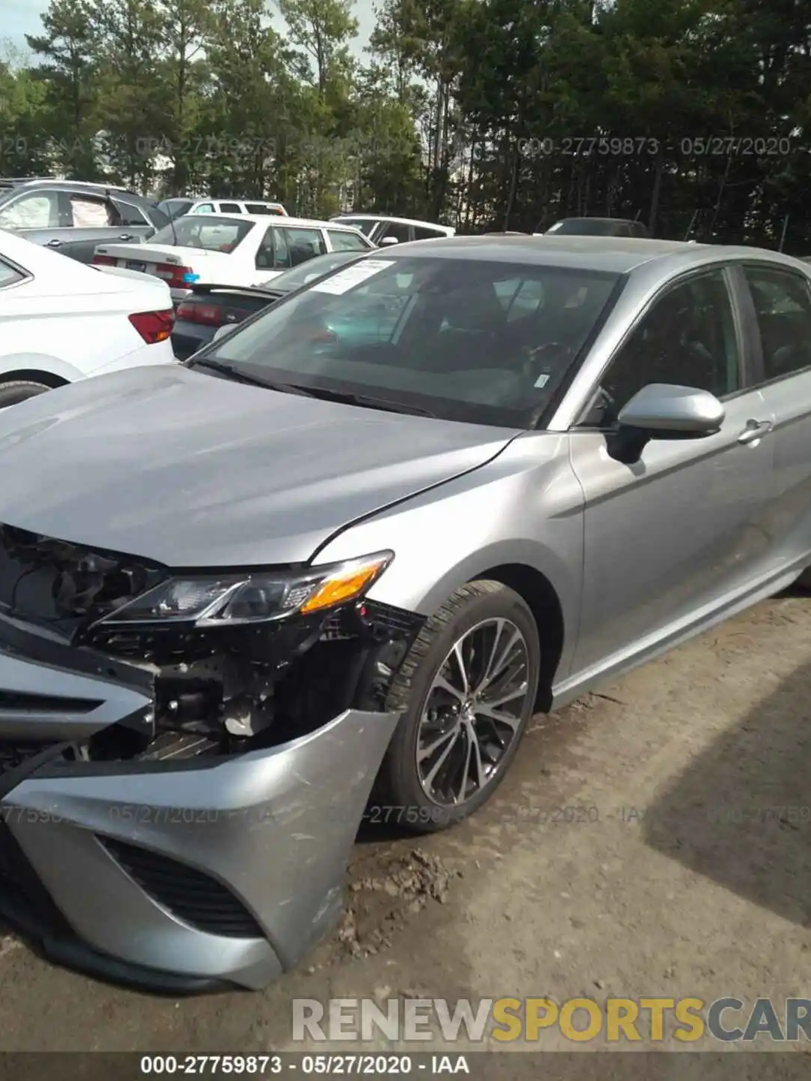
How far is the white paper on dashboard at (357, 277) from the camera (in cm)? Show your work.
Opposite edges: (310, 289), (394, 263)
True span ~ 34.7 cm
Span in the image = sqrt((394 - 310)**2 + (289 - 263)**2) = 88 px
Focal length ~ 1070 px
Distance from the camera = focal length * true span / span in the image = 1070 * 34.7 / 88 = 421.9 cm
